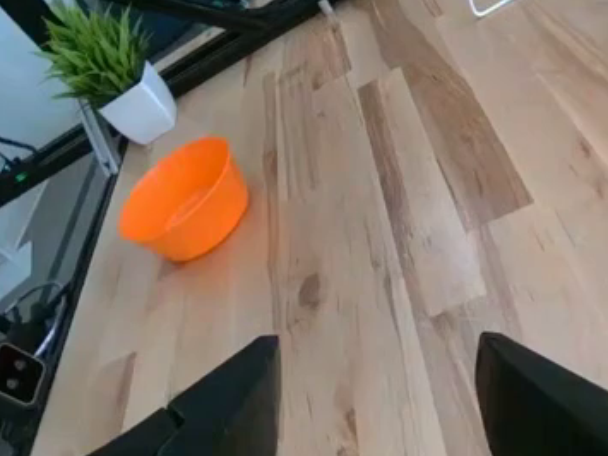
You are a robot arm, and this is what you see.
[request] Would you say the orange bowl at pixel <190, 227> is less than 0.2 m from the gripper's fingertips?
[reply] no
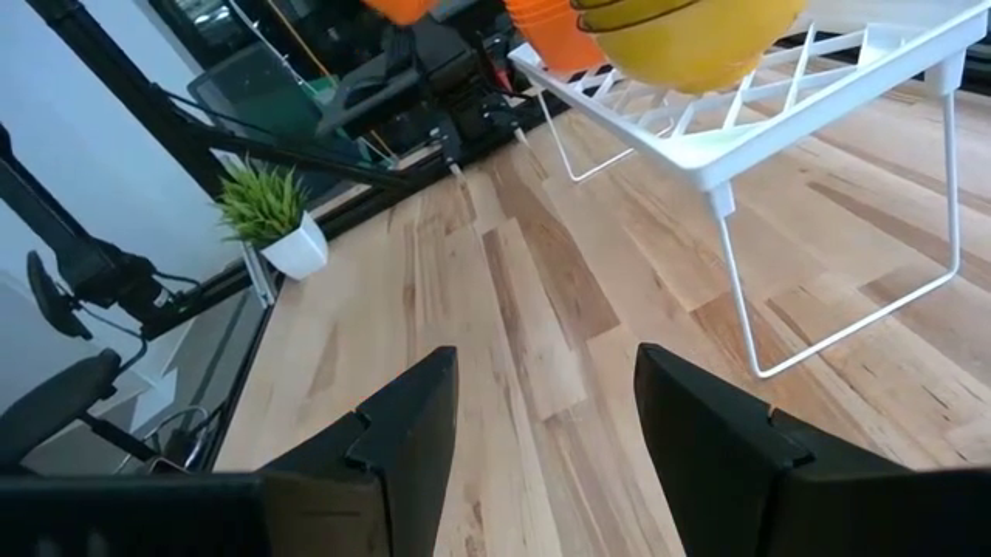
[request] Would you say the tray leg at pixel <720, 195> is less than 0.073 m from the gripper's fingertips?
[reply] no
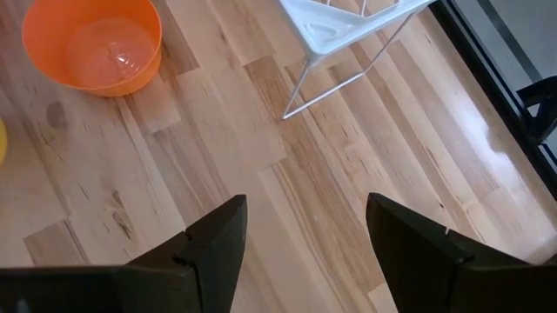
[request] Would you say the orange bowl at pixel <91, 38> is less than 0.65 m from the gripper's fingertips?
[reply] yes
